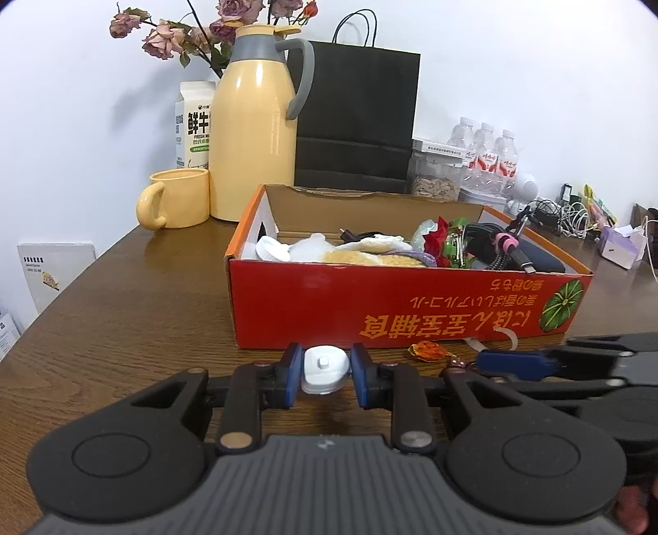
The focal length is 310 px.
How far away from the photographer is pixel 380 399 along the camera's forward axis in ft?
0.312

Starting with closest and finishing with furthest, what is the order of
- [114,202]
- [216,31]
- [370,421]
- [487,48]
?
[370,421], [216,31], [487,48], [114,202]

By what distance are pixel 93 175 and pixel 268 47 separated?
0.610 meters

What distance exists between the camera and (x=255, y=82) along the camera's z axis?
0.368 metres

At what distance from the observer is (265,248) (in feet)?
0.804

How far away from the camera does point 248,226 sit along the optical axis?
0.237 metres

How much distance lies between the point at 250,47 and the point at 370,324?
16.63 inches

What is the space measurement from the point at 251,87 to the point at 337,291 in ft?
1.141

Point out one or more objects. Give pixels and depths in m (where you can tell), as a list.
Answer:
- red artificial flower (439, 241): 0.257 m
- milk carton (193, 123): 0.446 m
- yellow mug (177, 197): 0.398 m
- white lid (271, 249): 0.249 m
- pink tie (508, 243)
- yellow thermos jug (253, 123): 0.390 m

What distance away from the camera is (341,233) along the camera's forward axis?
38.3 centimetres

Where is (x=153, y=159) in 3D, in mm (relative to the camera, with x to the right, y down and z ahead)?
(-426, -284, 629)

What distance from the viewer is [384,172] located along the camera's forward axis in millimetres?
572

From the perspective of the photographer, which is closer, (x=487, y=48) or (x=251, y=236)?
(x=251, y=236)

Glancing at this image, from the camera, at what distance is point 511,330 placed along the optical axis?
0.233 meters

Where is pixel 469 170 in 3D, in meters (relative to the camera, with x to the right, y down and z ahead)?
(0.333, -0.246, 0.640)

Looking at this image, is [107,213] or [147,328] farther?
[107,213]

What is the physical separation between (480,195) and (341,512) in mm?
669

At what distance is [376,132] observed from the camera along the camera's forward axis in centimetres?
53.9
